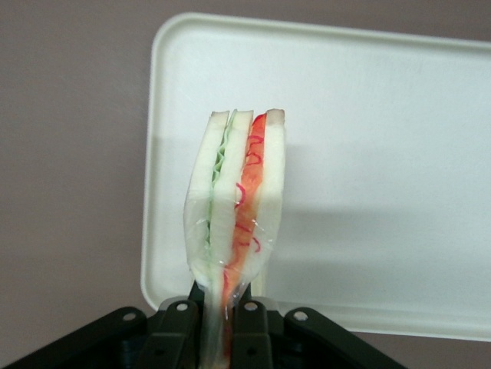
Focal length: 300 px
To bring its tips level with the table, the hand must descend 11.4 cm.
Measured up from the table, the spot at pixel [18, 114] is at 0.0 cm.
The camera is 27.0 cm above the table.
